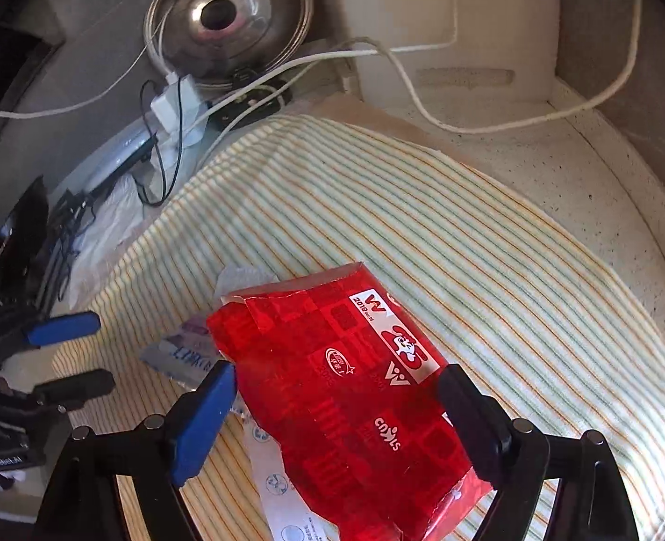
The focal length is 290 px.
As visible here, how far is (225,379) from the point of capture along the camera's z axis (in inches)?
3.76

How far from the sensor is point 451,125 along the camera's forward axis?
0.893ft

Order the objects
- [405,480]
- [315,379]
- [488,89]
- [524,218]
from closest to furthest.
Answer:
1. [405,480]
2. [315,379]
3. [524,218]
4. [488,89]

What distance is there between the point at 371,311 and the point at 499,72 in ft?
1.155

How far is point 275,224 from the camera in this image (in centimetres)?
22.8

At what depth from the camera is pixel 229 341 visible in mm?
118

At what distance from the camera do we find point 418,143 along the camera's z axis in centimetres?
23.1

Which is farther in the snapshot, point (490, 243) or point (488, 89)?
point (488, 89)

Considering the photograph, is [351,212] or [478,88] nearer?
[351,212]

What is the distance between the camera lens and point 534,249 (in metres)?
0.166

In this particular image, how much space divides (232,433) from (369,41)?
32.9 cm

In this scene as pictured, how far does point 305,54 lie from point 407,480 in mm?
591

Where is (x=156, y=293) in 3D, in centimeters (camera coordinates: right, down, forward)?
(-15.9, 1.9, 22.7)

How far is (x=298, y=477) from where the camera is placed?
0.087 m

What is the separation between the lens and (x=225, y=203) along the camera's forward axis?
0.257 meters

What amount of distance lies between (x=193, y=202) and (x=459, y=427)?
11.88 inches

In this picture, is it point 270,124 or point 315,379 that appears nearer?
point 315,379

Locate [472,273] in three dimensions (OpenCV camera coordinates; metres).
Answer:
(0.089, 0.001, 0.170)

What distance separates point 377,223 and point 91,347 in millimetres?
313

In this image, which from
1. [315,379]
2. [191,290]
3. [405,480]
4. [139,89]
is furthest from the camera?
[139,89]

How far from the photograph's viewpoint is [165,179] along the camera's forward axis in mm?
293

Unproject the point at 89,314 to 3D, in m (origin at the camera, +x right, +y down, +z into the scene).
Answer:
(-0.163, 0.027, 0.141)

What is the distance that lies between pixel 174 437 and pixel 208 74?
21.92 inches
